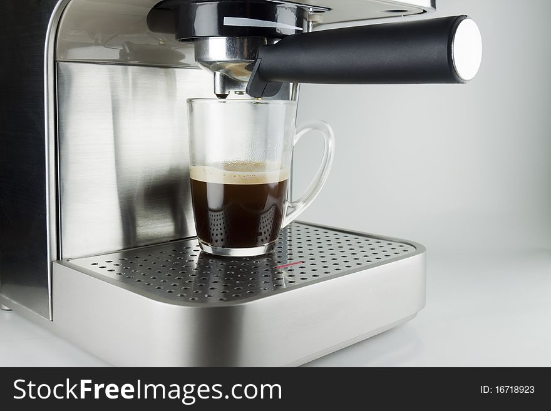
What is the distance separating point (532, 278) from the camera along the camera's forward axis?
69 cm

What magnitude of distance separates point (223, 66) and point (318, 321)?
18cm

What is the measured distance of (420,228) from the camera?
2.89 ft

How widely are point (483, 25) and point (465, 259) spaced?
36cm

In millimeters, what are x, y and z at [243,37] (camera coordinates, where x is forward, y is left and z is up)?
(447, 21, 110)

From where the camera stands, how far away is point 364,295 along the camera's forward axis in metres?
0.46

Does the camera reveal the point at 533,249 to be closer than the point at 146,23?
No

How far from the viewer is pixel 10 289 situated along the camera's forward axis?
1.72ft

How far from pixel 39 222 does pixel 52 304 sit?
0.06 m

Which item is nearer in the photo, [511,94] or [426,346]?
[426,346]

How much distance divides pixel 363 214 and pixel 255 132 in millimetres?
466

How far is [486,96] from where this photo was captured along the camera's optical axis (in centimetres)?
94

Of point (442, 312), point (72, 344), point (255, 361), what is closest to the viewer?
point (255, 361)

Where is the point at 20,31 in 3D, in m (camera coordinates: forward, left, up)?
(0.48, 0.18, 0.12)

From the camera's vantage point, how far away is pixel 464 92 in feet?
3.08

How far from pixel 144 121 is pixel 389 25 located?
235mm

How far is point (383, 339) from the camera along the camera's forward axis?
19.8 inches

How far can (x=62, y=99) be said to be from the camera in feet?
1.56

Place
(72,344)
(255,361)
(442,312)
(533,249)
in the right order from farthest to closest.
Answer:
(533,249), (442,312), (72,344), (255,361)

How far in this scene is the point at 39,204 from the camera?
1.58 ft

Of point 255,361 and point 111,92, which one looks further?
point 111,92

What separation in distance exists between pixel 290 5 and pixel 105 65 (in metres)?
0.14

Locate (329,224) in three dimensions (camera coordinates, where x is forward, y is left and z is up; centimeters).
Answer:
(92, -7, -3)
